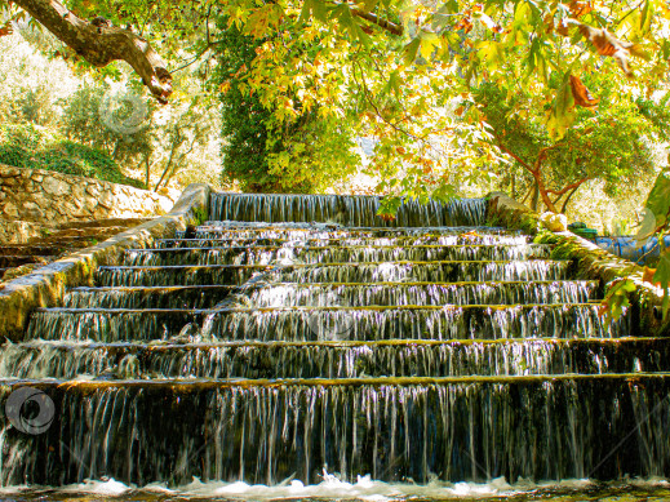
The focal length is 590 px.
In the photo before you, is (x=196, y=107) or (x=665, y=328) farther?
(x=196, y=107)

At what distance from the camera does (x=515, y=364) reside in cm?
480

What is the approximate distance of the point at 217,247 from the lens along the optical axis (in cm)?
910

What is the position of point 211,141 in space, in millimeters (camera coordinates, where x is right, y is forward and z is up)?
(-5268, 26069, 4760)

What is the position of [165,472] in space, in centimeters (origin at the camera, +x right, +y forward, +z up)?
(-115, 427, -153)

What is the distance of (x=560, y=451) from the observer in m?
4.00

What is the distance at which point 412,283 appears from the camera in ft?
21.5

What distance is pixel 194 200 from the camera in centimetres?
1246

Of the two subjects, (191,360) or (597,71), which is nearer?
(597,71)

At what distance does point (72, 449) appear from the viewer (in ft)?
14.4

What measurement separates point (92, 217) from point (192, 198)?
3.18m

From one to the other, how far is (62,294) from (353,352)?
12.9ft

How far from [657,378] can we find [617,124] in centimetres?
1461

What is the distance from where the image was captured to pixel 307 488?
3975 mm

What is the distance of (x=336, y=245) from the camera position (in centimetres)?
880

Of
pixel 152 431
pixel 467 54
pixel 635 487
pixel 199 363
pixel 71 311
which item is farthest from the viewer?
pixel 71 311

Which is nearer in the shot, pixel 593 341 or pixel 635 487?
pixel 635 487

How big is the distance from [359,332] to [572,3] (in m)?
4.02

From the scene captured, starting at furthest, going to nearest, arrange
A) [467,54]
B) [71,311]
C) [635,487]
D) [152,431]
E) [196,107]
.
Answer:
[196,107] > [71,311] > [152,431] > [635,487] > [467,54]

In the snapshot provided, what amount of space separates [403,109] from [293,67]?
1.39 meters

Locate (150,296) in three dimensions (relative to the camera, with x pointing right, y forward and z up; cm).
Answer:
(-203, 684, -50)

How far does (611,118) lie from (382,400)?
1521 centimetres

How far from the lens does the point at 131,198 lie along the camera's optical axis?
15.8m
